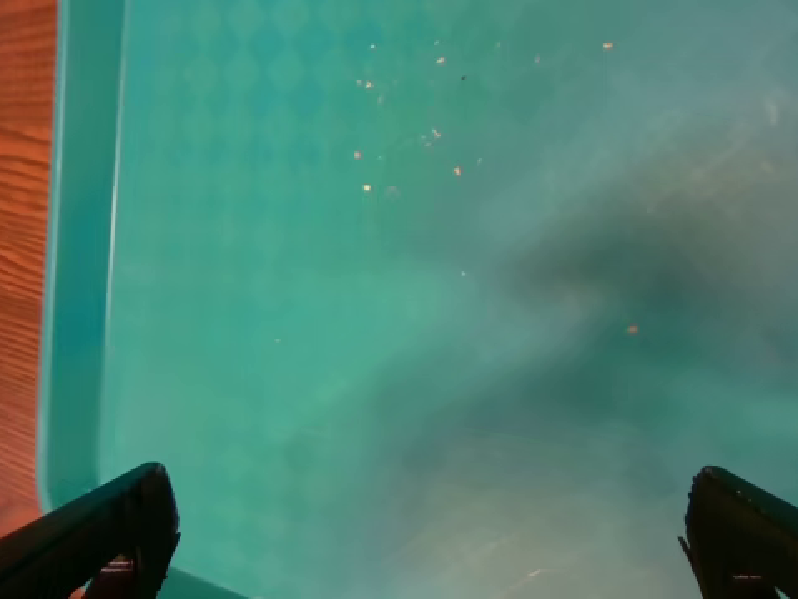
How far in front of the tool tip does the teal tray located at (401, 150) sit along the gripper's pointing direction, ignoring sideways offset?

9.5 centimeters

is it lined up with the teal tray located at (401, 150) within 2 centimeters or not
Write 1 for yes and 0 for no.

0

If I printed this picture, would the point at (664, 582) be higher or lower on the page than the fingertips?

lower

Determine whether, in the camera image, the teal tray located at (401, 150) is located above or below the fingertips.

above

